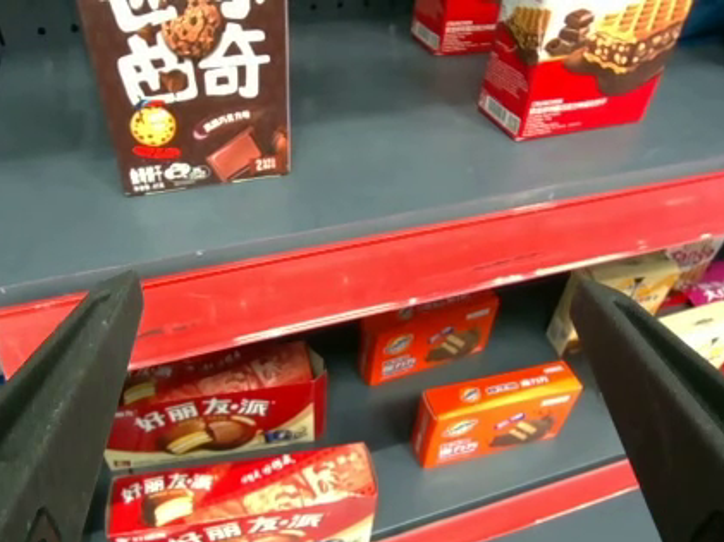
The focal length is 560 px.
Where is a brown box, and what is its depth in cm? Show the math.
Pixel: (188, 54)
Opposite edges: (102, 97), (286, 93)
Size in the image = √((286 − 102)² + (97 − 93)²) = 184 px
True size ≈ 8.9 cm
Depth = focal length × true size / size in the image = 560 × 8.9 / 184 = 27.1 cm
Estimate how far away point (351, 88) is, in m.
0.409
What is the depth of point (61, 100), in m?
0.383
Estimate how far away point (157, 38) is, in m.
0.250
